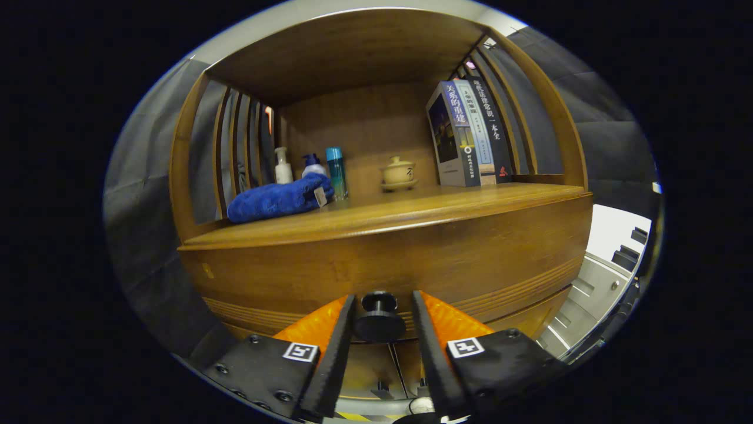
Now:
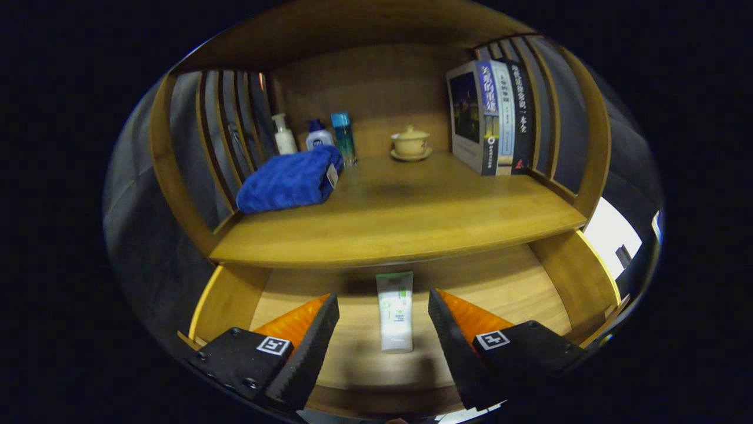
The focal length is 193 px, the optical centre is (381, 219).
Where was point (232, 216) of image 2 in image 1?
[220, 220]
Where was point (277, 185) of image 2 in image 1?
[266, 193]
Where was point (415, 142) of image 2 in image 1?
[401, 169]
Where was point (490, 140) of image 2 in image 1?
[467, 149]
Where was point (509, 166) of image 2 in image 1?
[492, 174]
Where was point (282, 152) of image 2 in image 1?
[279, 182]
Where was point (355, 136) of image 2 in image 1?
[347, 172]
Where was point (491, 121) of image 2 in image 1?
[463, 131]
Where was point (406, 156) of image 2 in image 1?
[393, 184]
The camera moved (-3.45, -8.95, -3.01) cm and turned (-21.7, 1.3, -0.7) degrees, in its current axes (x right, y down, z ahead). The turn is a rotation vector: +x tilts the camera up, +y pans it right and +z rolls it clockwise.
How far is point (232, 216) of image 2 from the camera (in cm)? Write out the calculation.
In image 1: (220, 220)
Lens distortion: too large to triangulate
Depth ≈ 27.2 cm
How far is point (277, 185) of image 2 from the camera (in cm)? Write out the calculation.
In image 1: (266, 193)
Lens distortion: too large to triangulate
Depth ≈ 26.9 cm
